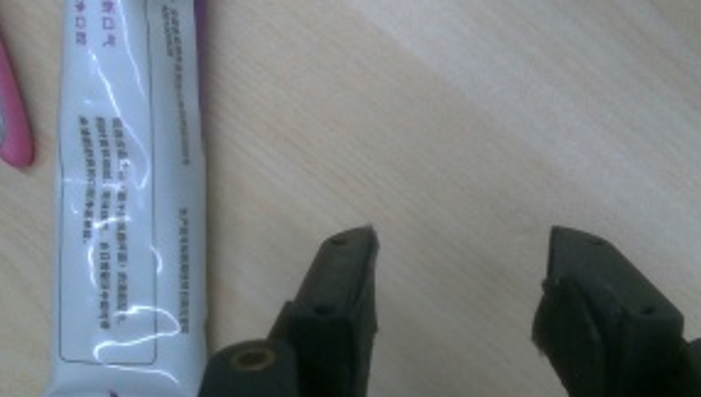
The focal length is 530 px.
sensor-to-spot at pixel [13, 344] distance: 0.162 m
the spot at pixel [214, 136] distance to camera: 0.155 m
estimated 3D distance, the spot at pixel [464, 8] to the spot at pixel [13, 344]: 0.159 m
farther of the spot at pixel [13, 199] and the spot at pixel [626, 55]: The spot at pixel [13, 199]
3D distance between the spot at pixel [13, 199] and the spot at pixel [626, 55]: 0.176 m
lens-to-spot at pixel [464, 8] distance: 0.145 m
